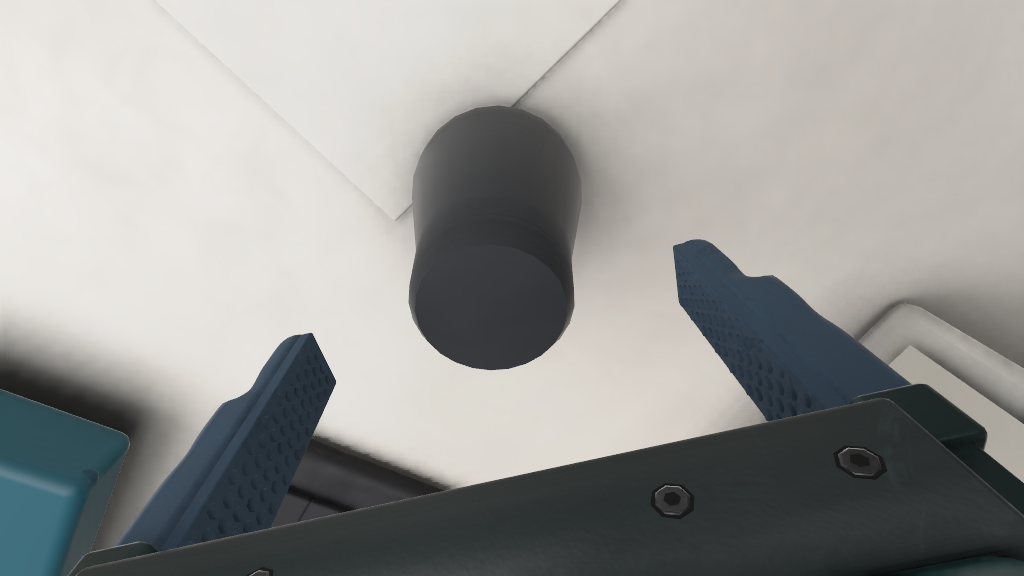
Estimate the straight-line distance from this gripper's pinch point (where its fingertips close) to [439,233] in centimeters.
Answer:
3.3

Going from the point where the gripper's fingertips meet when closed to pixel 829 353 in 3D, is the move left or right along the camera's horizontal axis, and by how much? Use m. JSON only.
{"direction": "right", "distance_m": 0.061}

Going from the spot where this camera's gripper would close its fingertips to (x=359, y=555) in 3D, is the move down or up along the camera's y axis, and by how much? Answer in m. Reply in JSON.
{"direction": "down", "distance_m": 0.023}

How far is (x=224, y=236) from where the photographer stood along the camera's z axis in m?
0.265

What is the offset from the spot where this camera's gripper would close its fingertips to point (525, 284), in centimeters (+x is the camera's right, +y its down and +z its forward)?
(0.9, -1.0, 0.4)

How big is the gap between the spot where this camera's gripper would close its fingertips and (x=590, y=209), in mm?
135

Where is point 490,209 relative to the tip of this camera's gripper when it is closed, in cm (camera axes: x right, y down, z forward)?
(-0.2, -3.5, 1.0)

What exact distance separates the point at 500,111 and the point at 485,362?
0.117 meters

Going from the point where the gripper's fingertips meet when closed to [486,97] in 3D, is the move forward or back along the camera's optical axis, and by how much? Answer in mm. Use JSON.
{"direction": "forward", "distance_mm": 86}

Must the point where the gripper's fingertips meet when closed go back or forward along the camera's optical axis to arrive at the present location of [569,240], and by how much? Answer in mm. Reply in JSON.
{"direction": "forward", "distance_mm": 36}

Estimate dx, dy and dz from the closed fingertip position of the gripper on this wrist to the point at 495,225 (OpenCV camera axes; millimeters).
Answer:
(0, -28, 1)

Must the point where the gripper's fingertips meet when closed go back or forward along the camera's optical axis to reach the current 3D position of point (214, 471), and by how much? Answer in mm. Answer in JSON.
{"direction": "back", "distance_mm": 50}

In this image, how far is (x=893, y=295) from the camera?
0.299m

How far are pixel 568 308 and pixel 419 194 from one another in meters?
0.087

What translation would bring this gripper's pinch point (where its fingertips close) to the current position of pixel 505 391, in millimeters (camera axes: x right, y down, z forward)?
(1, 58, 165)

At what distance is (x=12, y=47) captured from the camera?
22.3 centimetres

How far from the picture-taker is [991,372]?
0.237 m

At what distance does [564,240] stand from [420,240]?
51 mm

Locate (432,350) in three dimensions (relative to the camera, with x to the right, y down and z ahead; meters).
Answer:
(-0.049, 0.038, 0.302)

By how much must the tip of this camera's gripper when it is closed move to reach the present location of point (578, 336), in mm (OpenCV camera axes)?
(46, 21, 149)
